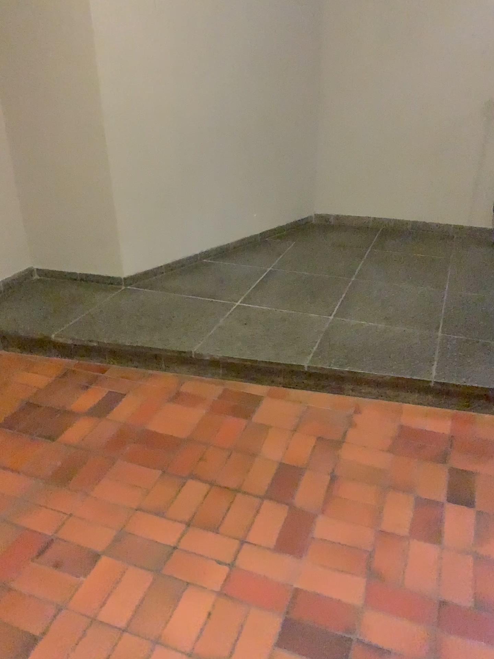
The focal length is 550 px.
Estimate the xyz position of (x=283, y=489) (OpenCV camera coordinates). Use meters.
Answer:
(0.14, 0.62, 2.03)

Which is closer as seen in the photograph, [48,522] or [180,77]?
[48,522]

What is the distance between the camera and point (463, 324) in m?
2.86

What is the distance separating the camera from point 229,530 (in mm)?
1852

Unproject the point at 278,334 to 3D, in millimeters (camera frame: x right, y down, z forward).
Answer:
(163, 63, 2791)

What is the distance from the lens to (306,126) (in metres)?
4.12

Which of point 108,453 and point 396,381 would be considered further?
point 396,381

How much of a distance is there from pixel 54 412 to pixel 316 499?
1237 millimetres

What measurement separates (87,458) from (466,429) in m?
1.56

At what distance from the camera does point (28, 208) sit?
3.28 metres

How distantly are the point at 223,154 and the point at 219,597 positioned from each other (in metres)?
2.79

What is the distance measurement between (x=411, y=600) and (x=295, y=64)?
136 inches

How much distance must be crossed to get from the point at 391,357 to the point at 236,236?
69.6 inches

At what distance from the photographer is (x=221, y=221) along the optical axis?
3799 millimetres

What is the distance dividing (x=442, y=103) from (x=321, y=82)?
0.88 metres

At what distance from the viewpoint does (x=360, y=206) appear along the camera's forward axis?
4.39 metres

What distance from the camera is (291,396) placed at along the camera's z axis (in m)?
2.54

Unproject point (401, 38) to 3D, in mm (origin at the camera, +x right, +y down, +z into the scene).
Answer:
(1076, -1963, 3785)

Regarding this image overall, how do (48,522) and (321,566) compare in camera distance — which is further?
(48,522)

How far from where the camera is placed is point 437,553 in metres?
1.75

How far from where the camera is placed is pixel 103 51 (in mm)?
2811

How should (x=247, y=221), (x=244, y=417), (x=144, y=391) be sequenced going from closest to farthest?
(x=244, y=417)
(x=144, y=391)
(x=247, y=221)

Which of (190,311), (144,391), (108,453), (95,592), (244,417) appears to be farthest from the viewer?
(190,311)
